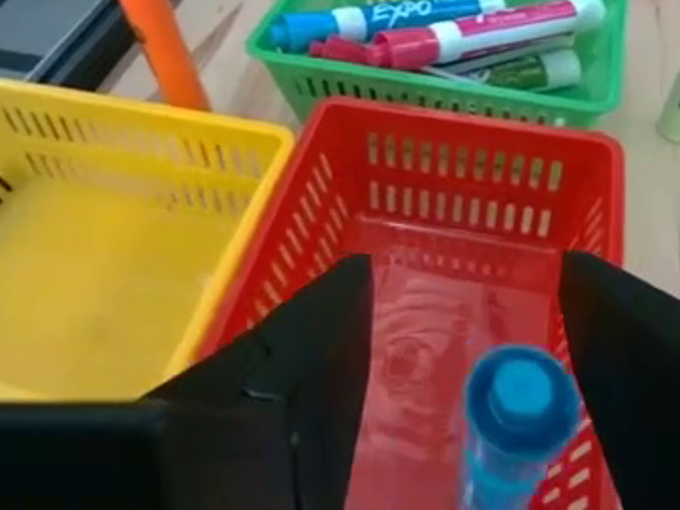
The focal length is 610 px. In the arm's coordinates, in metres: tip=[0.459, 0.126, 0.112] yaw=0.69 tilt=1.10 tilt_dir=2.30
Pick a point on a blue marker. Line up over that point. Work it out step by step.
Blue marker: at (517, 396)
Spot straight below the gripper: (480, 485)
Gap right in the picture: about 0.006 m
Gap up in the picture: about -0.021 m, ignoring height (the point only appears above the landing spot because of the viewpoint)
Picture right, in the arm's axes = (cos(yaw), sin(yaw)) = (cos(0.69), sin(0.69)) = (0.771, 0.637)
Picture up, in the arm's axes = (-sin(yaw), cos(yaw)) = (-0.637, 0.771)
Move = gap right * picture right + gap up * picture up = 0.006 * (0.771, 0.637) + (-0.021) * (-0.637, 0.771) = (0.018, -0.012) m
Goal = tip + move = (0.459, 0.126) + (0.018, -0.012) = (0.477, 0.114) m
Length of the move = sqrt(0.018^2 + (-0.012)^2) = 0.022 m
Lined up to begin with (within 0.02 m)? 0.022 >= 0.02, so no
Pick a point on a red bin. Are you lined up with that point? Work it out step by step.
Red bin: at (490, 162)
Spot straight below the gripper: (480, 485)
Gap right in the picture: about 0.011 m
Gap up in the picture: about 0.101 m
Picture right, in the arm's axes = (cos(yaw), sin(yaw)) = (cos(0.69), sin(0.69)) = (0.771, 0.637)
Picture up, in the arm's axes = (-sin(yaw), cos(yaw)) = (-0.637, 0.771)
Move = gap right * picture right + gap up * picture up = 0.011 * (0.771, 0.637) + 0.101 * (-0.637, 0.771) = (-0.056, 0.085) m
Goal = tip + move = (0.459, 0.126) + (-0.056, 0.085) = (0.403, 0.211) m
Length of the move = sqrt((-0.056)^2 + 0.085^2) = 0.102 m
Lined up (within 0.02 m)? 0.102 >= 0.02, so no
